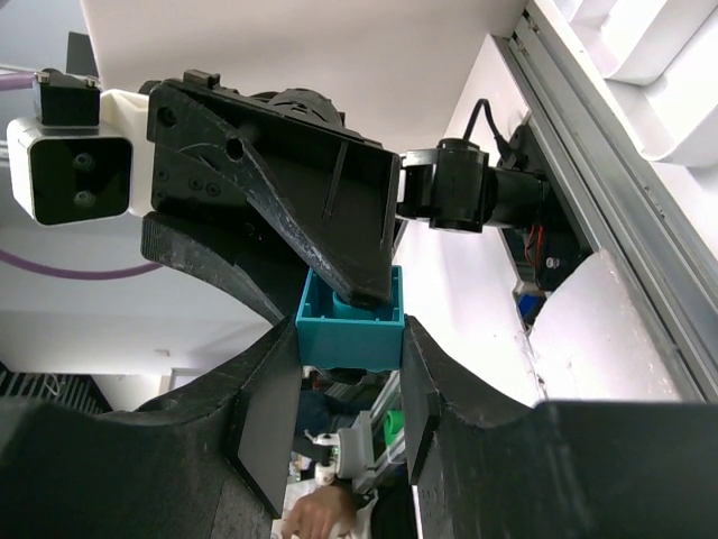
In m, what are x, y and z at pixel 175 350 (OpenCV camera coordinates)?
(-1.347, 0.589, 3.056)

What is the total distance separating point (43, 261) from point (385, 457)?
282.5 cm

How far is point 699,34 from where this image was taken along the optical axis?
12.02 inches

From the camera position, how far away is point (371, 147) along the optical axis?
7.13 inches

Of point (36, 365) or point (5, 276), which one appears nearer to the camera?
point (5, 276)

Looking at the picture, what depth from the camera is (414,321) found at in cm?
13.2

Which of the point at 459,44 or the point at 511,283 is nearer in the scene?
the point at 511,283

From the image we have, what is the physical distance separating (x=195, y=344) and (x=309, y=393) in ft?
3.509

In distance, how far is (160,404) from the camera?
72 millimetres

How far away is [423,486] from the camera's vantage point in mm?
81

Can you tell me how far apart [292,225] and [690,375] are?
0.310 m

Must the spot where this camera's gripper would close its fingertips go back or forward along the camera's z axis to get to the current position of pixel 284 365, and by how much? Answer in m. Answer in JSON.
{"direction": "back", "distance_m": 0.038}

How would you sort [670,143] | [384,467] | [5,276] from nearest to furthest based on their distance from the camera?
[670,143]
[384,467]
[5,276]

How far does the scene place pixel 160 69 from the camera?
63.7cm

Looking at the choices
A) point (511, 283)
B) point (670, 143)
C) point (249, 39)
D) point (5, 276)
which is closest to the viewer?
point (670, 143)

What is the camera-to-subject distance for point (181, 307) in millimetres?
2917

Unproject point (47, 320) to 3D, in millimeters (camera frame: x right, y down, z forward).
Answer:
(-2105, 355, 2853)

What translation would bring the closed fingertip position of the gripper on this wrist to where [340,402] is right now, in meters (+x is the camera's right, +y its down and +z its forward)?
(-0.156, 0.757, 2.362)

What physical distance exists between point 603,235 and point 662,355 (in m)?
0.120

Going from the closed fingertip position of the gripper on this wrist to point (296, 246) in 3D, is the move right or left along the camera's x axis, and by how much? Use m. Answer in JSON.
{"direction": "left", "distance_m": 0.018}

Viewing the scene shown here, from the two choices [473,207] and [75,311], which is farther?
[75,311]

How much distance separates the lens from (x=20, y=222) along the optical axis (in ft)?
8.619

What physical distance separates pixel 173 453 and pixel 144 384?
3702mm

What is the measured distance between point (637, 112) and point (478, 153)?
13.4 cm

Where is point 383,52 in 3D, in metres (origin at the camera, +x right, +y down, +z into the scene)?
(0.021, -0.312, 0.640)

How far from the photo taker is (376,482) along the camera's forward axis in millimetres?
971

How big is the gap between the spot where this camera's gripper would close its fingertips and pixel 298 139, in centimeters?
7.9
